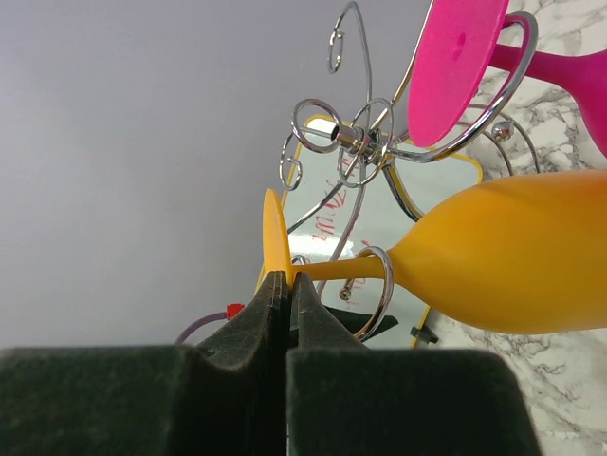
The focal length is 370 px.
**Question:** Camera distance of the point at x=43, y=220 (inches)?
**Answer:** Estimated at 24.8 in.

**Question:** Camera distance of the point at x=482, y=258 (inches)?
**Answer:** Estimated at 5.7 in.

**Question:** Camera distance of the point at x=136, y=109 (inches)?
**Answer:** Estimated at 24.4 in.

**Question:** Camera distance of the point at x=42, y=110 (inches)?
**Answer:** Estimated at 22.8 in.

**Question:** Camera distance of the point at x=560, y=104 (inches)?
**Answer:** Estimated at 18.3 in.

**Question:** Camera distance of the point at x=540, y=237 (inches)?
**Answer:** Estimated at 5.4 in.

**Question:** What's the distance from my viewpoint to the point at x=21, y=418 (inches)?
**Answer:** About 1.1 in from the camera.

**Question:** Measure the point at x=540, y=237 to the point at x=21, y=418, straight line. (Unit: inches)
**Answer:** Just about 6.1 in.

